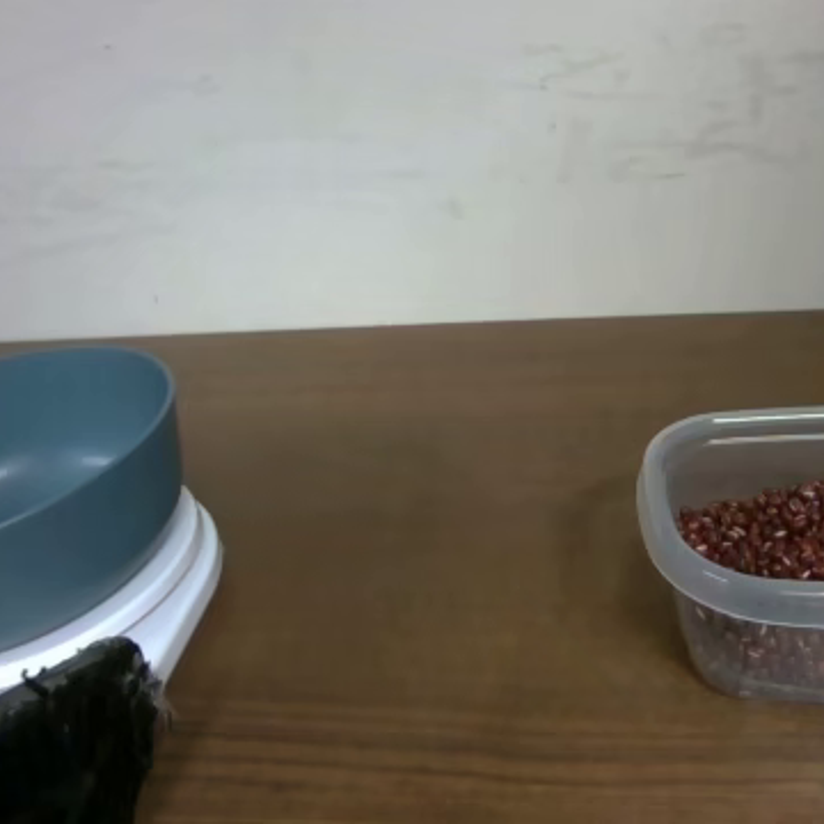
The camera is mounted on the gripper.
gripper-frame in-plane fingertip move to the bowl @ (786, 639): Right by 9.2 cm / down by 10.4 cm.
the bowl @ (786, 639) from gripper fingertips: 18.7 cm.
